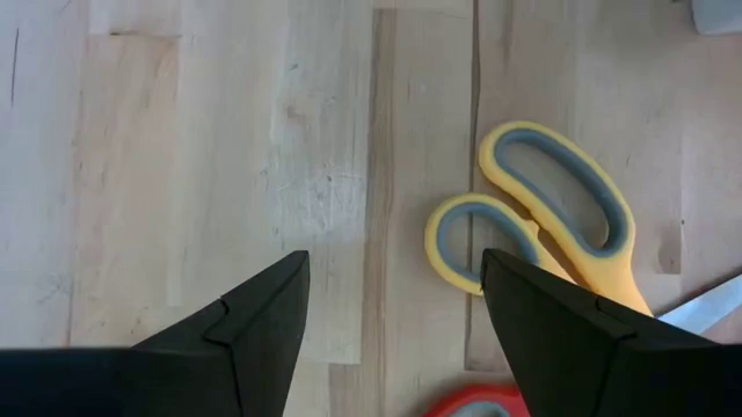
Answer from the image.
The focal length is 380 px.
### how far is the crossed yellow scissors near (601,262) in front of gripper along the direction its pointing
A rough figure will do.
0.03 m.

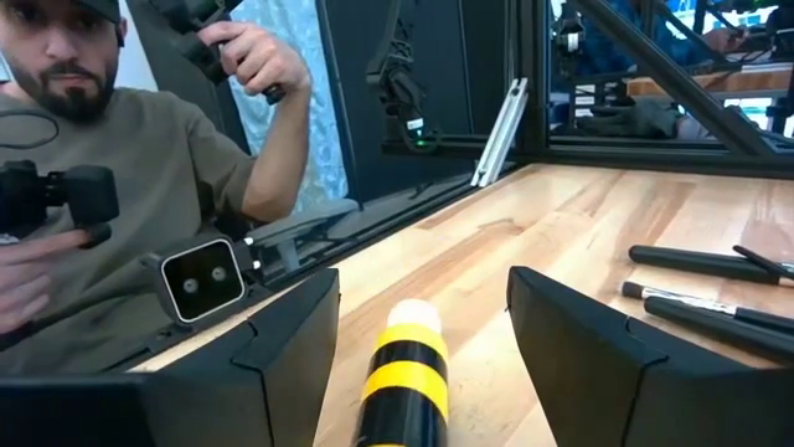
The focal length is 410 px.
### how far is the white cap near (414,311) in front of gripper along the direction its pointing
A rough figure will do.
0.07 m.

